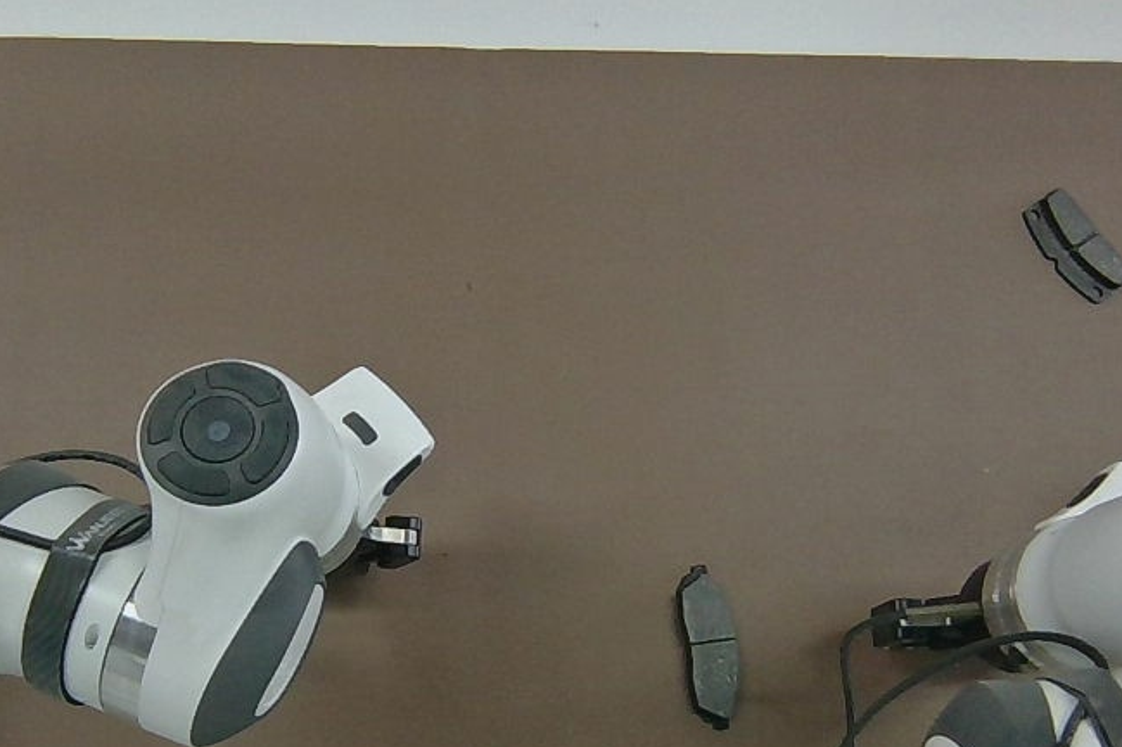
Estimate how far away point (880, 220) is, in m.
0.917
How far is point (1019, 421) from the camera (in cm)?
89.3
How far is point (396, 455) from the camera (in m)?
0.668
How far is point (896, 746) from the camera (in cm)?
85.8
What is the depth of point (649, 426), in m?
0.892
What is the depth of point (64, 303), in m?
0.896
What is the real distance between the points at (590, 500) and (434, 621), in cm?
14.7
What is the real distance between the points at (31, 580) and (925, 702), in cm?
63.0
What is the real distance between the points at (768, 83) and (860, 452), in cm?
30.0
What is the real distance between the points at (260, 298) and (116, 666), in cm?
42.4
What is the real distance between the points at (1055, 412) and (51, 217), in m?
0.774
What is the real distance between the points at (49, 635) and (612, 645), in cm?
44.2
